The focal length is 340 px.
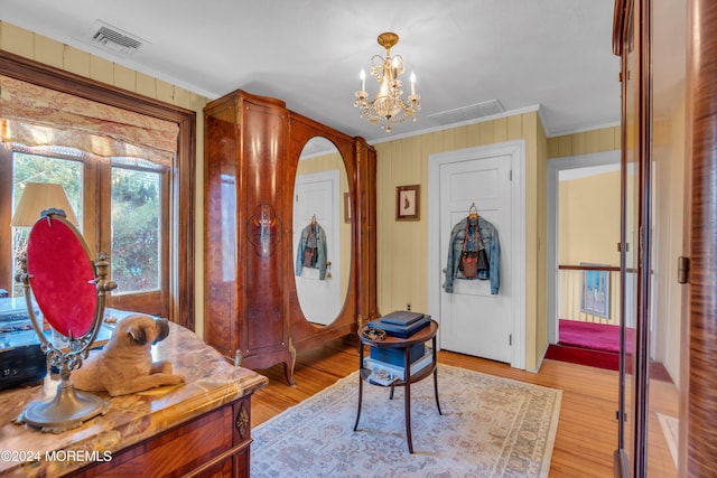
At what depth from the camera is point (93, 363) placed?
0.80 m

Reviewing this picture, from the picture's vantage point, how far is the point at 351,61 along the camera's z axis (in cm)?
233

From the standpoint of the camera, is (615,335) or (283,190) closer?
(283,190)

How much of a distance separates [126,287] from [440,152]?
3.14m

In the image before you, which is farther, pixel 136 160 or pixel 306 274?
pixel 306 274

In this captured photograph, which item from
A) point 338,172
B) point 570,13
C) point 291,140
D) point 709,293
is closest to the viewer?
point 709,293

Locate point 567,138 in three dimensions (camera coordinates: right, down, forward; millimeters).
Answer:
(2293, -1107, 3682)

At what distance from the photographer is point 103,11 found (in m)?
1.83

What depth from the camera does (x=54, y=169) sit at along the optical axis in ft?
6.91

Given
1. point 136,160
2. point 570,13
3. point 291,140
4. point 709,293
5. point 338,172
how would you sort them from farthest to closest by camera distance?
point 338,172, point 291,140, point 136,160, point 570,13, point 709,293

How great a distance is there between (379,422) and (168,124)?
8.75ft

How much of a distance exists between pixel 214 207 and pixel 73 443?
2272mm

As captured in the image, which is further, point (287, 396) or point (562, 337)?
point (562, 337)

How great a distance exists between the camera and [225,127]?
264cm

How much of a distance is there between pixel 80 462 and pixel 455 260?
129 inches

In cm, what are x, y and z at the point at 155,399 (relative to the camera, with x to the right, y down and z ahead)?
(-47, 37, 78)

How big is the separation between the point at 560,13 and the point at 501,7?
1.15 ft

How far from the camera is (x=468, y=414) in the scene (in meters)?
2.31

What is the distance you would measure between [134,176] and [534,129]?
132 inches

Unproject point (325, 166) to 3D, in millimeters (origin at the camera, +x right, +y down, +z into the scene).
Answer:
(-335, -739, 3404)

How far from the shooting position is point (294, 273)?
9.74ft

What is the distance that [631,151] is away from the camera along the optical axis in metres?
1.05

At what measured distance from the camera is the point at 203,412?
0.78 m
